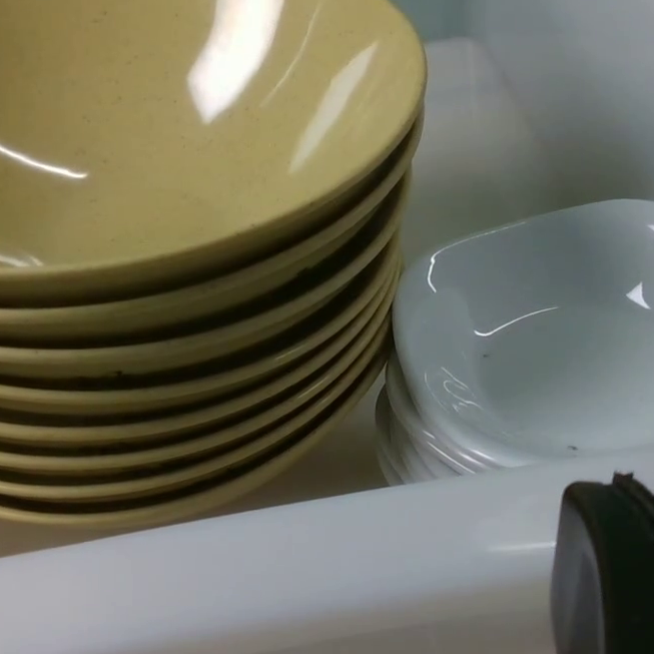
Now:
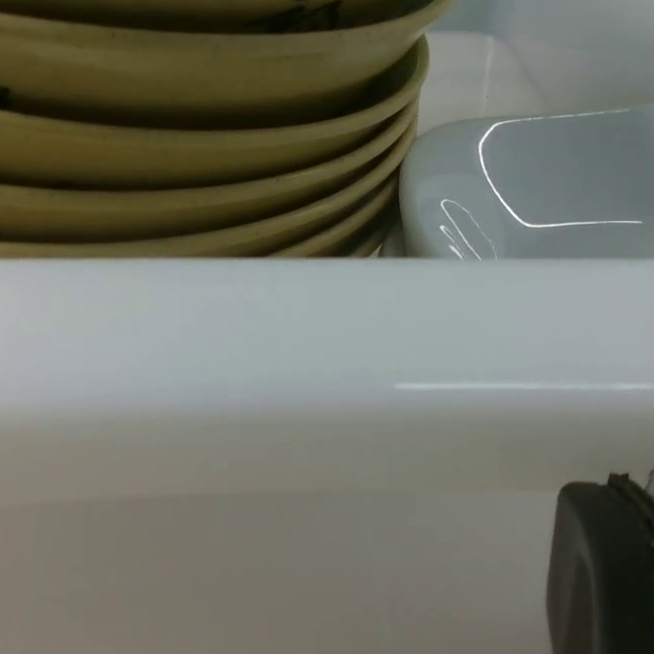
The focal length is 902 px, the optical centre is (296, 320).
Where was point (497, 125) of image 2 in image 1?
[462, 243]
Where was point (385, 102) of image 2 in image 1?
[368, 291]
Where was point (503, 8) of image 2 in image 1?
[479, 16]
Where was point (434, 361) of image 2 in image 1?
[401, 563]
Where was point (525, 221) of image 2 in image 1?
[483, 332]
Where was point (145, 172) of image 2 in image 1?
[219, 395]
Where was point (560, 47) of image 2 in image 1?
[530, 64]
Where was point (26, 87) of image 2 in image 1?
[141, 373]
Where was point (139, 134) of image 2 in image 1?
[213, 381]
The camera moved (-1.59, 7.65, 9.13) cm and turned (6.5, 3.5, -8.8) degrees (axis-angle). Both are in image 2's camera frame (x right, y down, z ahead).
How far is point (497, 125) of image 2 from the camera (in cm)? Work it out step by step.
Match in image 1: (462, 243)
Lens distortion: small
Corrected for the turn = (462, 243) rotated by (-6.5, -3.5, 8.8) degrees = (407, 367)
Disparity in y = 367 - 125 = 242 px
Pixels from centre = 367 - 320 = 47 px
Depth = (focal length * move down - pixels from centre * move ahead) / disparity = (902 * 7.65 - 47 * 9.13) / 242 = (6900.3 - 429.11) / 242 = 6471.19 / 242 = 26.7 cm
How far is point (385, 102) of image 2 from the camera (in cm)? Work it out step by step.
Match in image 1: (368, 291)
Lens distortion: small
Corrected for the turn = (368, 291) rotated by (-6.5, -3.5, 8.8) degrees = (309, 400)
Disparity in y = 400 - 102 = 298 px
Pixels from centre = 400 - 320 = 80 px
Depth = (focal length * move down - pixels from centre * move ahead) / disparity = (902 * 7.65 - 80 * 9.13) / 298 = (6900.3 - 730.4) / 298 = 6169.9 / 298 = 20.7 cm
